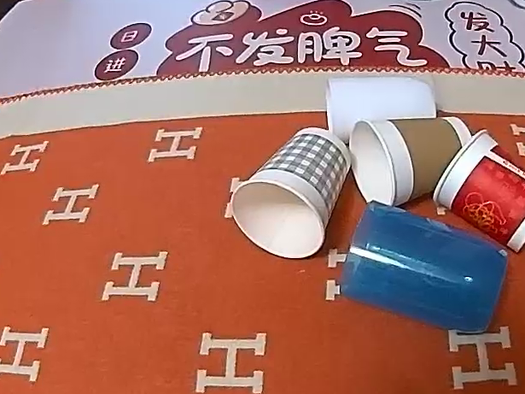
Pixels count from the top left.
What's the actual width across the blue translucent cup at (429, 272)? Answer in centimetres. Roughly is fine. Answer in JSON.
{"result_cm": 7}
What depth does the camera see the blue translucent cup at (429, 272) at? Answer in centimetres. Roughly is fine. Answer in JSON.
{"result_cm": 34}
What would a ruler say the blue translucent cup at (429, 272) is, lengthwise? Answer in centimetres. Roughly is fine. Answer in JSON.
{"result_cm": 11}
